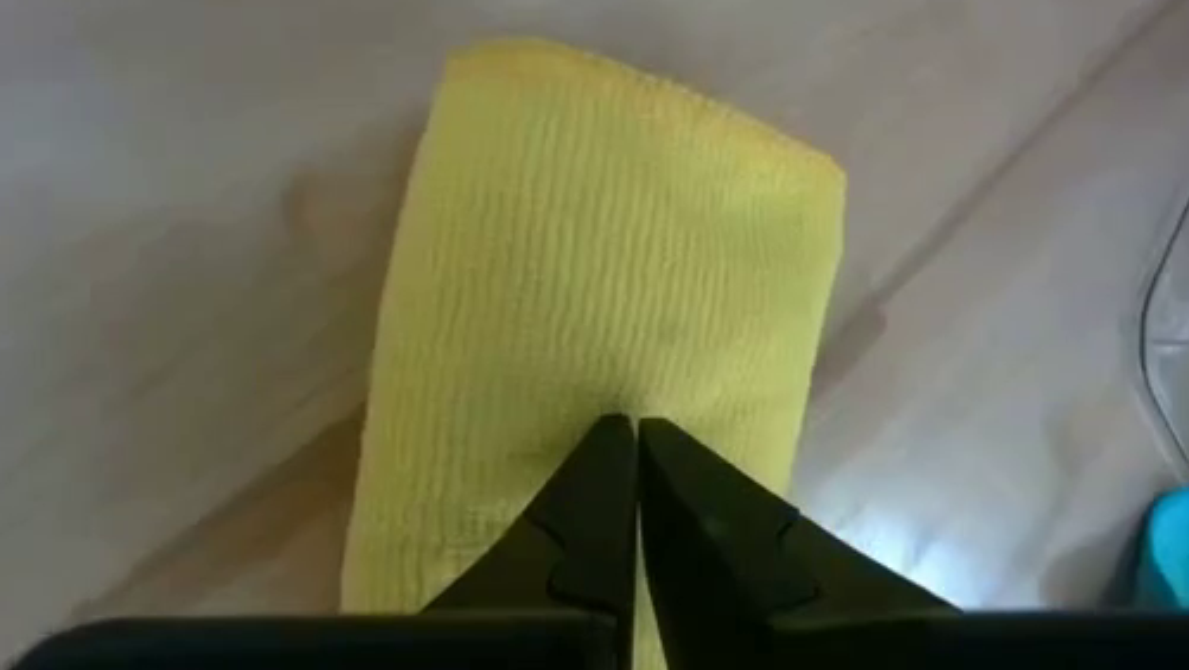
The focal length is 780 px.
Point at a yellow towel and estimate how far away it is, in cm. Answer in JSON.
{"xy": [613, 269], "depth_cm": 10.1}
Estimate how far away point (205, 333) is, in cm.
11.5
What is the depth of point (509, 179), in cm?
10.0
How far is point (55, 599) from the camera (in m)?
0.106
